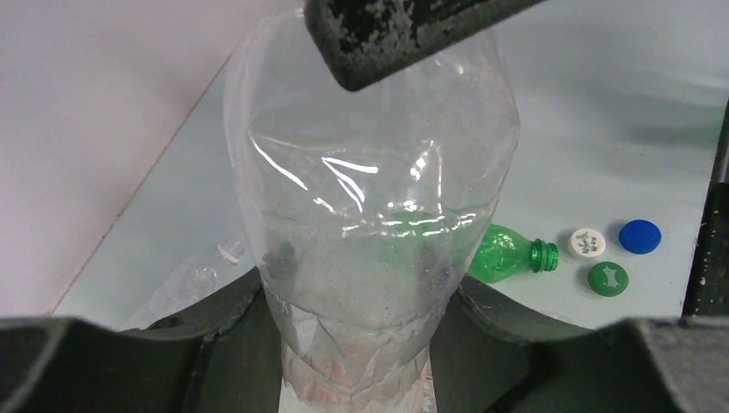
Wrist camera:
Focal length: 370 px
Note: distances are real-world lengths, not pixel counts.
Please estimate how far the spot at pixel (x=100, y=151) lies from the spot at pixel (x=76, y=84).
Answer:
9.7 centimeters
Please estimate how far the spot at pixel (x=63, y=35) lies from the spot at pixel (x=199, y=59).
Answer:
19.9 centimeters
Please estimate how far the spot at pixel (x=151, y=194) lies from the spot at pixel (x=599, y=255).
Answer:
61.4 centimeters
